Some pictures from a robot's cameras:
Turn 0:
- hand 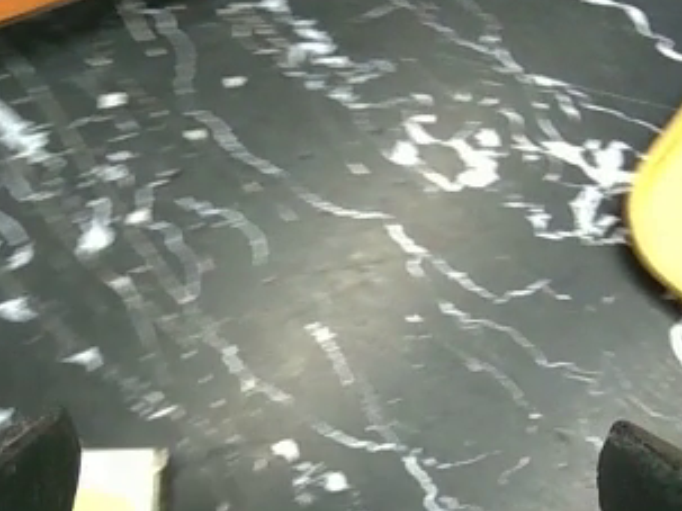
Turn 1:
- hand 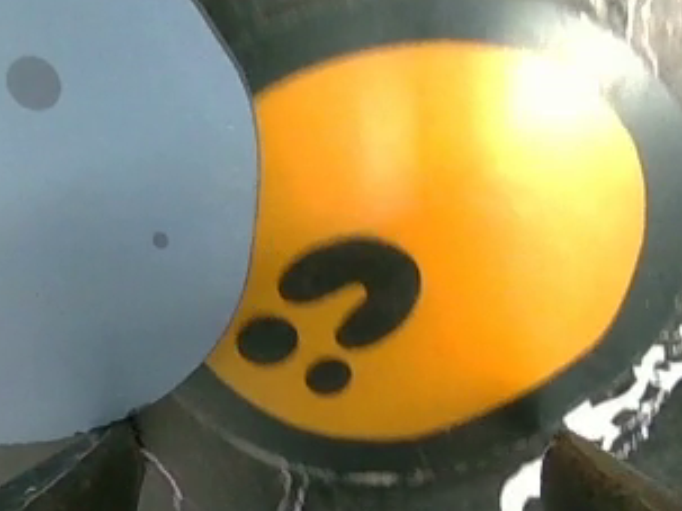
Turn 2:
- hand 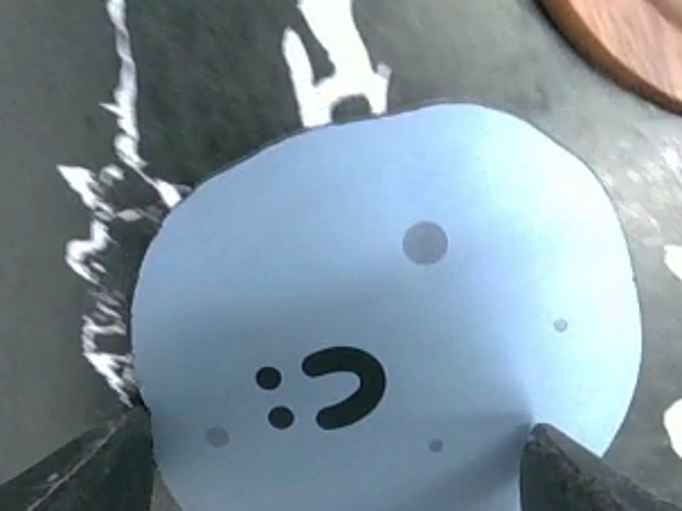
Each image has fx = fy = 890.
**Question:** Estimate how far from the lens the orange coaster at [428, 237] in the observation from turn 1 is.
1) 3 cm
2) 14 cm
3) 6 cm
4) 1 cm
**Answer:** 2)

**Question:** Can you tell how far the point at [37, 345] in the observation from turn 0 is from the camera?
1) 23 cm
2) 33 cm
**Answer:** 2)

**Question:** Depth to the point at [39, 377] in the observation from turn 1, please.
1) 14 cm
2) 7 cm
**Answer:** 1)

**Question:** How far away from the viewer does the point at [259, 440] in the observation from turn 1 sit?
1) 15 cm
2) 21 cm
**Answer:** 1)

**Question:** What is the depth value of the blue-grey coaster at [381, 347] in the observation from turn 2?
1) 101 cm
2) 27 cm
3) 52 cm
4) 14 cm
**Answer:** 4)

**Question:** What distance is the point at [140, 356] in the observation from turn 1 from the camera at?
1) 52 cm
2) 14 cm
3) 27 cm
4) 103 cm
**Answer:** 2)

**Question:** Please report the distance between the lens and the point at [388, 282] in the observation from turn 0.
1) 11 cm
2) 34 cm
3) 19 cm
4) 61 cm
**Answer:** 2)

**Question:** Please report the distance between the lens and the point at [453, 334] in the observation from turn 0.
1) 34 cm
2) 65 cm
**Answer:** 1)

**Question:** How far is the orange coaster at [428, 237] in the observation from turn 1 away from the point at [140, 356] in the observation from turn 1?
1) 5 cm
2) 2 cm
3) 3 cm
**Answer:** 1)

